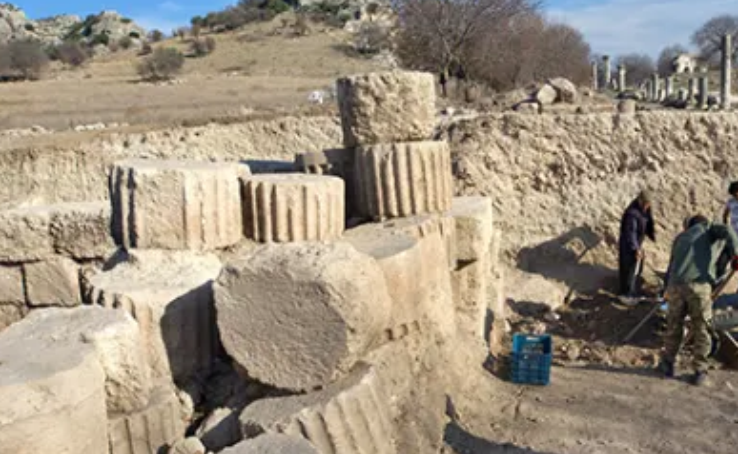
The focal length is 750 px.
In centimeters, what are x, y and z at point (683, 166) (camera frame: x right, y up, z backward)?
(396, 78, -898)

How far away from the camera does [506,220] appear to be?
913cm

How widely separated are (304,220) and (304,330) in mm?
1241

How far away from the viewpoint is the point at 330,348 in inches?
147

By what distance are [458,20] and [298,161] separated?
589 inches

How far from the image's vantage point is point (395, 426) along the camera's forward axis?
4.23 metres

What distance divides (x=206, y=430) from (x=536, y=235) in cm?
605

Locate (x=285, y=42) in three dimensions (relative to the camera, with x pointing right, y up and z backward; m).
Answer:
(-3.79, 8.84, -38.73)

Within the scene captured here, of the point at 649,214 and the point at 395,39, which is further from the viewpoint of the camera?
the point at 395,39

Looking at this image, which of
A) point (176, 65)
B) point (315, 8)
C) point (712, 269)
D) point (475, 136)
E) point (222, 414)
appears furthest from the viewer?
point (315, 8)

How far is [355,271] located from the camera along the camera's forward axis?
12.5 feet

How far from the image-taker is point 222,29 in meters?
49.4

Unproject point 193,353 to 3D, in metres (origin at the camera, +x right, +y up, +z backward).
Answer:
(-0.95, -0.72, -4.35)

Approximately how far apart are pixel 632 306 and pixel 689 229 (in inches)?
75.8

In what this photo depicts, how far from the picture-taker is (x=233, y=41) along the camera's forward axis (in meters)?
42.2

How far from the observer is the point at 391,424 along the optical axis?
13.6 feet

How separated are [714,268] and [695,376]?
901 mm

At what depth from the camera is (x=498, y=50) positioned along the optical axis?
2118cm

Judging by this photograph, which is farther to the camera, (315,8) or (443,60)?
(315,8)

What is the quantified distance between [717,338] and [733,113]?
166 inches

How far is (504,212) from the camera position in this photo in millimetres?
9125

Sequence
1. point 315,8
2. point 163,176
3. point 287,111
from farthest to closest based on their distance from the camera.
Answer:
point 315,8
point 287,111
point 163,176

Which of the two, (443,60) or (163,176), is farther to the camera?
(443,60)
